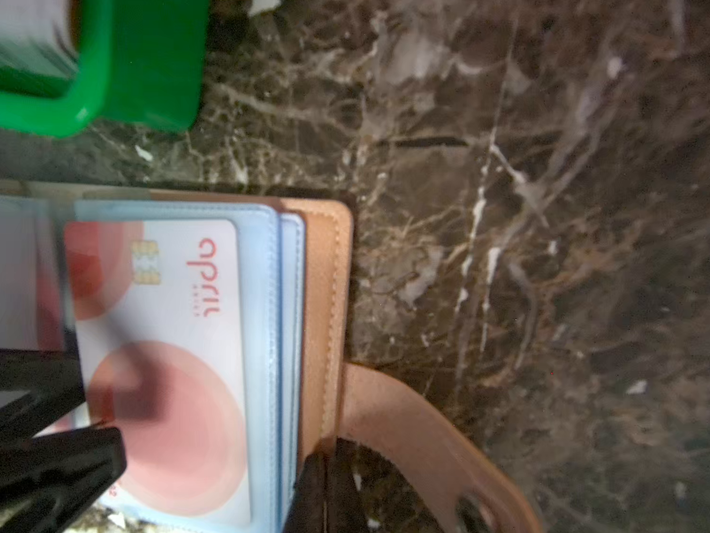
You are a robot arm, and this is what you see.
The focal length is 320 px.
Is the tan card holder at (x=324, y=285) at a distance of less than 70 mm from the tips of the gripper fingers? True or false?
True

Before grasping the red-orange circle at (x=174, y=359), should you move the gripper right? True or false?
False

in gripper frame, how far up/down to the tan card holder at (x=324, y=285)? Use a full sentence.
The gripper's vertical error to the tan card holder at (x=324, y=285), expressed in its own frame, is 50 mm up.

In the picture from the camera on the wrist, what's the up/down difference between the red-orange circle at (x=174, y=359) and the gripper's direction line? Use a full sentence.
In the wrist view, the vertical jog that puts the tool tip in line with the red-orange circle at (x=174, y=359) is 31 mm up.

